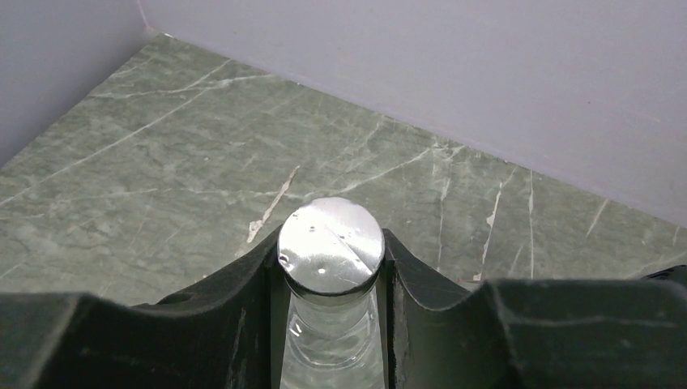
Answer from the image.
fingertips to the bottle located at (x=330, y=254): 4.4cm
